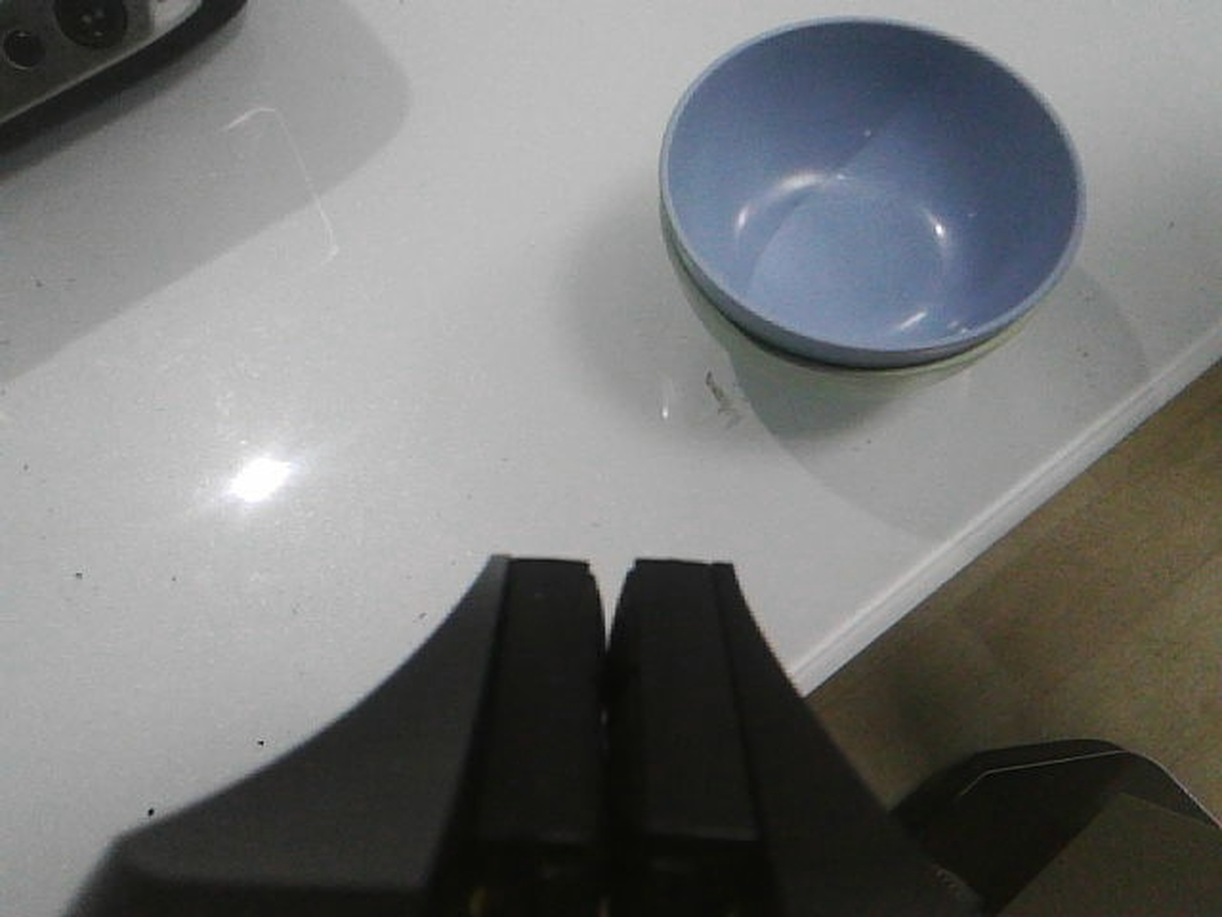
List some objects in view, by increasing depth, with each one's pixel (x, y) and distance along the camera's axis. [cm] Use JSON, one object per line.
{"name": "blue bowl", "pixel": [854, 193], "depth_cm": 36.3}
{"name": "black and silver device", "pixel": [58, 58], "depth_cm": 39.2}

